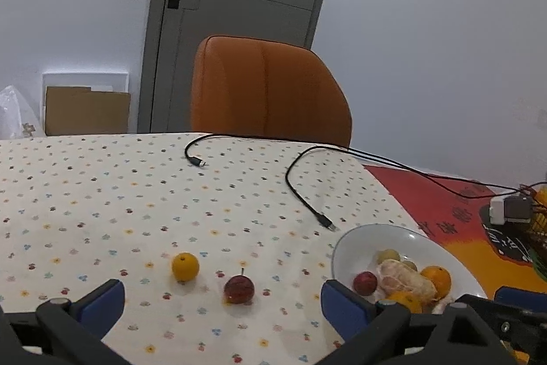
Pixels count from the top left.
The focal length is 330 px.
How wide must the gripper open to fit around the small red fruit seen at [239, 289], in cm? roughly 2.7 centimeters
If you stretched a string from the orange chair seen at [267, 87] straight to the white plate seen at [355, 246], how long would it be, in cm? roughly 50.9 centimeters
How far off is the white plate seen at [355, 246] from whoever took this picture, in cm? roughly 32.4 centimeters
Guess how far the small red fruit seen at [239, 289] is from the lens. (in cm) roughly 27.2 centimeters
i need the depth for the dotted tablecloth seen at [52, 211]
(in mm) roughly 327 millimeters
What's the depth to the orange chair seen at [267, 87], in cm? roughly 72.0 centimeters
